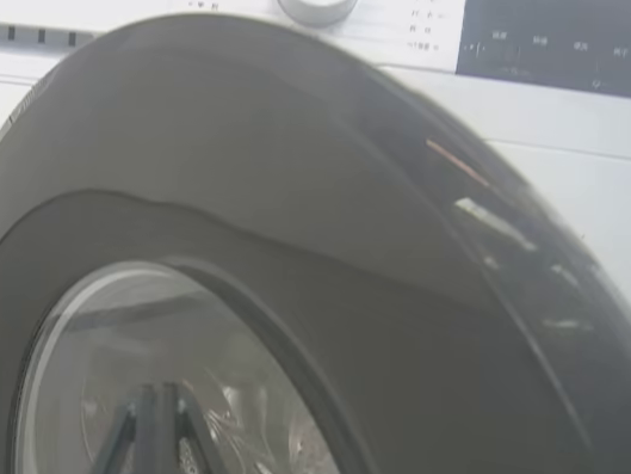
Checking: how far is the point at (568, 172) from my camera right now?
42.9 cm
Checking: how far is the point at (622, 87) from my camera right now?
43.3 cm
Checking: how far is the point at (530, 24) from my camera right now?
42.7 cm
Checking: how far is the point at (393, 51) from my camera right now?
41.6 cm
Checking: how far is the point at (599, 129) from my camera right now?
43.2 cm
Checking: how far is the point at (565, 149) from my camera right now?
42.9 cm
